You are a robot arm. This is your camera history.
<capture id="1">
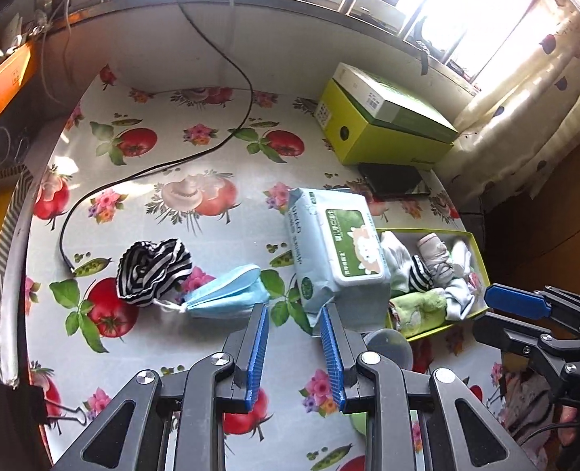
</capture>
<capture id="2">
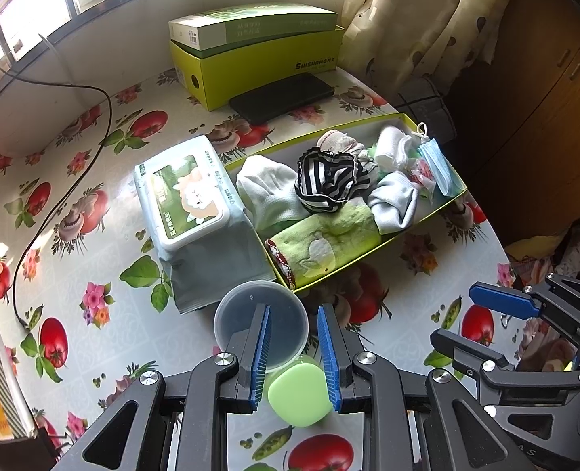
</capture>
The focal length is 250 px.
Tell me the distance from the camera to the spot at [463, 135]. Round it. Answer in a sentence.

I'd say 73 cm.

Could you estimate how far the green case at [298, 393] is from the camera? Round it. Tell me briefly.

Roughly 15 cm.

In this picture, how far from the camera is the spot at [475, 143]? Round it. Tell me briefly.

About 71 cm.

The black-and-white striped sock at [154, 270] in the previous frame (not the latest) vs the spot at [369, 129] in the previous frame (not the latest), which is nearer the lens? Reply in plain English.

The black-and-white striped sock at [154, 270] in the previous frame (not the latest), it seems.

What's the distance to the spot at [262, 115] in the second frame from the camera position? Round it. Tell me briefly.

33 cm.

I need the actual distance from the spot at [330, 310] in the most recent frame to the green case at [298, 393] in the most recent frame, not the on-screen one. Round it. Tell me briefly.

Close to 9 cm.

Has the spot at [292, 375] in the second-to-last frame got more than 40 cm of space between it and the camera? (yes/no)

No.

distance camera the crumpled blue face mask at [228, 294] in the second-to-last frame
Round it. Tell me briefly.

24 cm, roughly.

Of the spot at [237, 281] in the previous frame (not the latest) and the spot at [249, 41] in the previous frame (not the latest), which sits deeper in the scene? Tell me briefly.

The spot at [249, 41] in the previous frame (not the latest).

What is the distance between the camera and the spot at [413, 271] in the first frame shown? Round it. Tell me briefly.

Around 30 cm.

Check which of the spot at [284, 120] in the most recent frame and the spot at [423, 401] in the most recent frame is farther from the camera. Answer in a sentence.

The spot at [284, 120] in the most recent frame is further away.

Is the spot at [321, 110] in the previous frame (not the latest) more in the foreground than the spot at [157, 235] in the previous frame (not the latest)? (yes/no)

No.

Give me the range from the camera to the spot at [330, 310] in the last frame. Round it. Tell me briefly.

About 11 cm from the camera.

